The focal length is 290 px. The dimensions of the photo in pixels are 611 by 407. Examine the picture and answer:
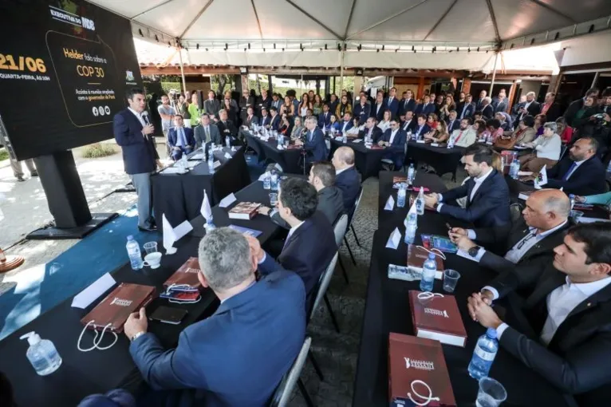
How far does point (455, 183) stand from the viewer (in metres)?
6.29

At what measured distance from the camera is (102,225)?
14.3 feet

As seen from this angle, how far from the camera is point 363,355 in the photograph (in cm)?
129

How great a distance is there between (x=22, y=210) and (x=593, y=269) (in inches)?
273

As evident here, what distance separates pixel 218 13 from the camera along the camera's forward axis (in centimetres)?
693

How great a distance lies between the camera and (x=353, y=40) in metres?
7.80

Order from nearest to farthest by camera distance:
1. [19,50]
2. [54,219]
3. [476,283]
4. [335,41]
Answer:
[476,283] < [19,50] < [54,219] < [335,41]

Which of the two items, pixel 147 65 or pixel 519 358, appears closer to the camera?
pixel 519 358

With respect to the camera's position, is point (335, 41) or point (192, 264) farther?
point (335, 41)

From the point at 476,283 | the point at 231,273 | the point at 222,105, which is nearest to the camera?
the point at 231,273

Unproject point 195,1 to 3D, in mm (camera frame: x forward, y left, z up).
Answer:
(6270, 2380, 4339)

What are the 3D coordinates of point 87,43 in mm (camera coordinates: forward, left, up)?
(4305, 3227, 2366)

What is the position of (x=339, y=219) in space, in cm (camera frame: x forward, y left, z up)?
(249, -29, -14)

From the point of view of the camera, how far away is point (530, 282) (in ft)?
5.84

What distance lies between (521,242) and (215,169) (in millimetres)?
3773

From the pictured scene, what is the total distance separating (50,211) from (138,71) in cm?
305

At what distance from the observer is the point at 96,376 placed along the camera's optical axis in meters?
1.22

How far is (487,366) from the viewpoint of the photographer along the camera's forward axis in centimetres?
119

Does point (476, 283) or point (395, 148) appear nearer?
point (476, 283)

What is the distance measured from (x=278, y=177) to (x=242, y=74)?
9631 millimetres

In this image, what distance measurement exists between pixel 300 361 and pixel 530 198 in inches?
74.8

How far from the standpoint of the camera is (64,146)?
3867 mm

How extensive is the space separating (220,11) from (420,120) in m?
5.35
